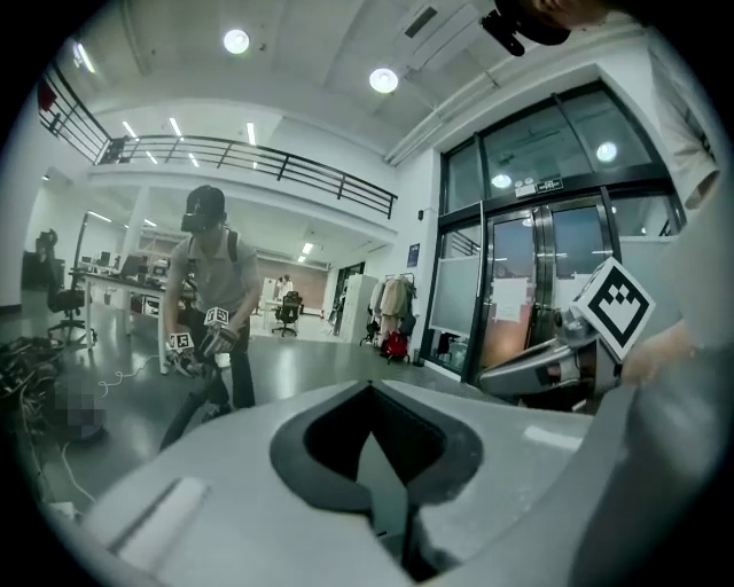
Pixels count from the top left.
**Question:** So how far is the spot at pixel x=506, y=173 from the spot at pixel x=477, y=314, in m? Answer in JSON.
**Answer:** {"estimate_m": 2.21}

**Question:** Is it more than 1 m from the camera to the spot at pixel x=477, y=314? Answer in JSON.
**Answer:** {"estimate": true}

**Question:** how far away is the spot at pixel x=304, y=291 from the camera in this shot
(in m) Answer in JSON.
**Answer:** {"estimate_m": 6.58}

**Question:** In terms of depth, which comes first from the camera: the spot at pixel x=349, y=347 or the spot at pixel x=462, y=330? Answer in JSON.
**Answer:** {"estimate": "spot at pixel x=462, y=330"}

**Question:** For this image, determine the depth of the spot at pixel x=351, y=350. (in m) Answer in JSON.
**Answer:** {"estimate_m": 3.12}

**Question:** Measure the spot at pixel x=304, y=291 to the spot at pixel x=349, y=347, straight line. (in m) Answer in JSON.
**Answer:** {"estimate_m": 4.14}

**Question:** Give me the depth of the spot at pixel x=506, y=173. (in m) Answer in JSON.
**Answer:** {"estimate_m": 1.87}

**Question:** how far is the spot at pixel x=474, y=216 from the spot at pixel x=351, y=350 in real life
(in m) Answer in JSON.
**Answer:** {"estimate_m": 3.07}

